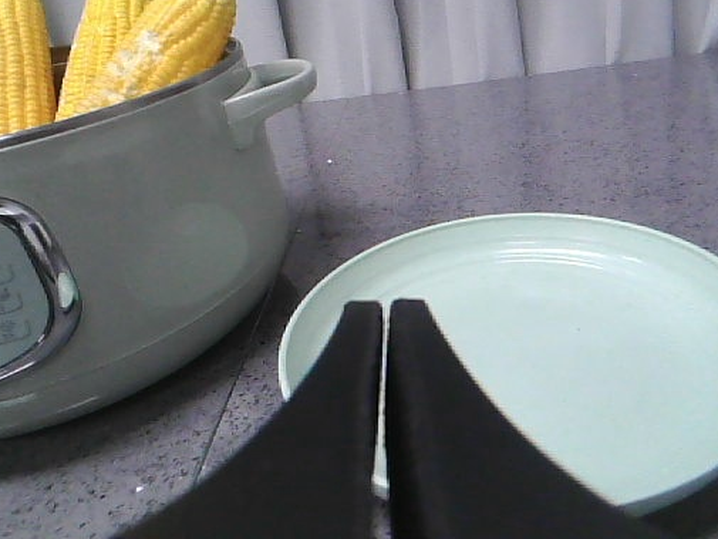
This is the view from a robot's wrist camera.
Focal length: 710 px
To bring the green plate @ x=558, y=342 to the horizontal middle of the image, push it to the left.
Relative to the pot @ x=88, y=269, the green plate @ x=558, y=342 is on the right in the image.
